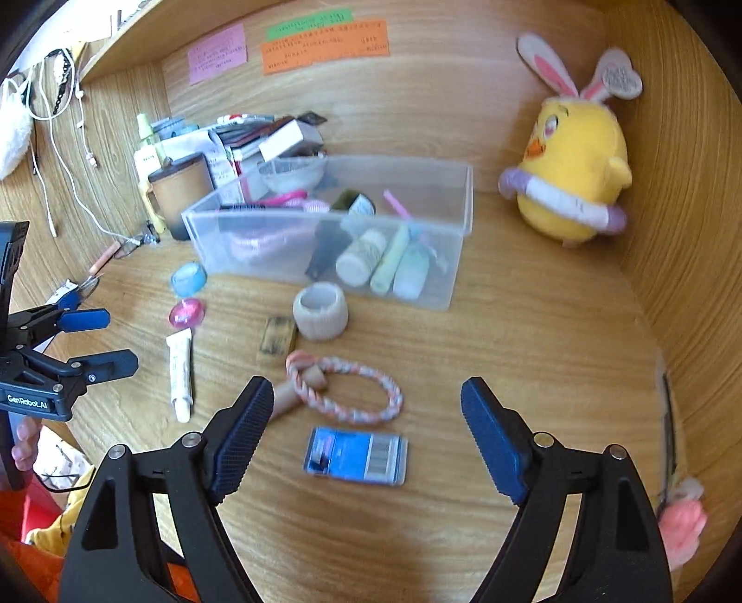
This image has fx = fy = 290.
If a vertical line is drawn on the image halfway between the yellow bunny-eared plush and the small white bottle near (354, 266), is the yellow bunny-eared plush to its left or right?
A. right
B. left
A.
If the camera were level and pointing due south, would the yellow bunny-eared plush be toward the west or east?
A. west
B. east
A.
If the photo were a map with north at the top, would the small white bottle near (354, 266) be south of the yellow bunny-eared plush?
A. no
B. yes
B.
